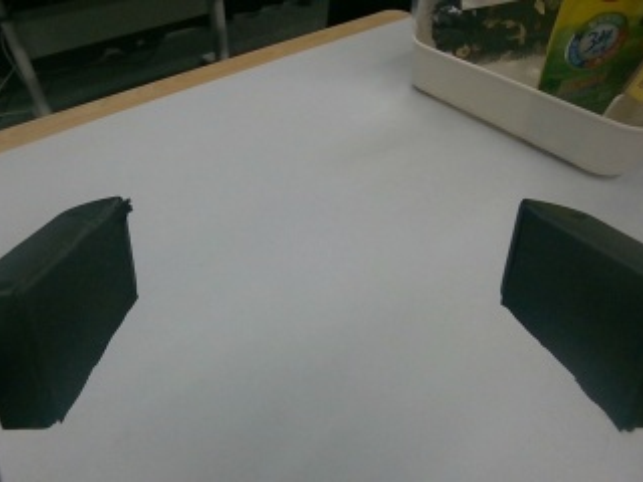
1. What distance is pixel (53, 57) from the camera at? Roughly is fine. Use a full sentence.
The depth of pixel (53, 57) is 143cm.
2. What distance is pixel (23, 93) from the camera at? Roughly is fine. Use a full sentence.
The depth of pixel (23, 93) is 162cm.
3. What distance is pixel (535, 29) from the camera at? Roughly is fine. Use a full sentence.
The depth of pixel (535, 29) is 41cm.
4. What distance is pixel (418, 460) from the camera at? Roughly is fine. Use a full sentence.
The depth of pixel (418, 460) is 20cm.
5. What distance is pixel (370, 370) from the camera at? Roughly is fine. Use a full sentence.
The depth of pixel (370, 370) is 23cm.
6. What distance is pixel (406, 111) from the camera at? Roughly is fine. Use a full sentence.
The depth of pixel (406, 111) is 43cm.
